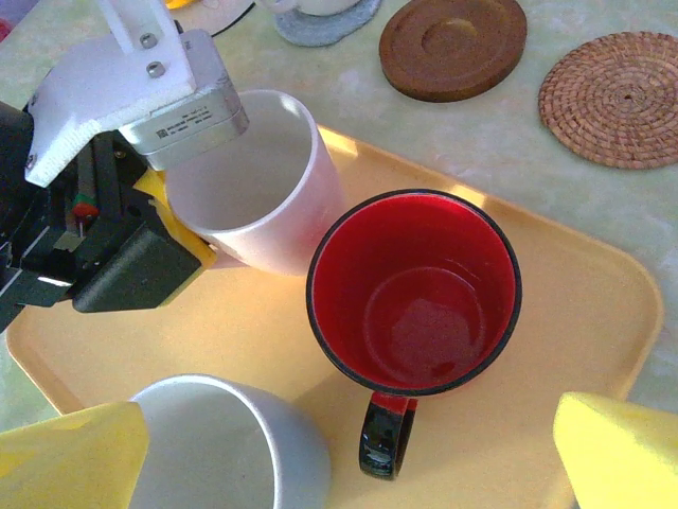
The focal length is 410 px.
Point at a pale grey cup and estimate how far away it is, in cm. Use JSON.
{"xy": [213, 446], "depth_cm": 22.1}
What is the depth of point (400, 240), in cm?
22.0
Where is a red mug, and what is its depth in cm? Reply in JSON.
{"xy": [413, 287], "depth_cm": 24.9}
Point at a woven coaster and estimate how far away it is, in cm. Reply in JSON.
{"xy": [620, 98], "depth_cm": 26.4}
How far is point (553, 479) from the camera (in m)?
0.200
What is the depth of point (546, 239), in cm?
24.4
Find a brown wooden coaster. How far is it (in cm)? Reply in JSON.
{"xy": [455, 45], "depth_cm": 31.4}
